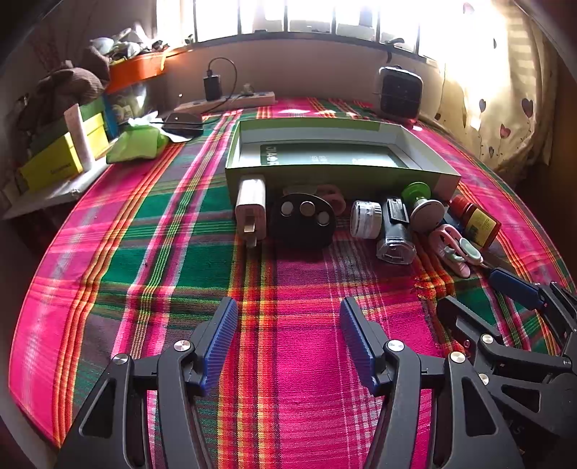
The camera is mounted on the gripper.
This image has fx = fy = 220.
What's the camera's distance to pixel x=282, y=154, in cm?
Somewhere near 25.5 cm.
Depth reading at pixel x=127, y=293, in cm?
The depth is 12.8 cm.
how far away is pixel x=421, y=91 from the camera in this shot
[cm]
35.2 cm from the camera.
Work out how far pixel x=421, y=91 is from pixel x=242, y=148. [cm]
~44.2 cm
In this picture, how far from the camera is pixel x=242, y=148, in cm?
27.0 cm.
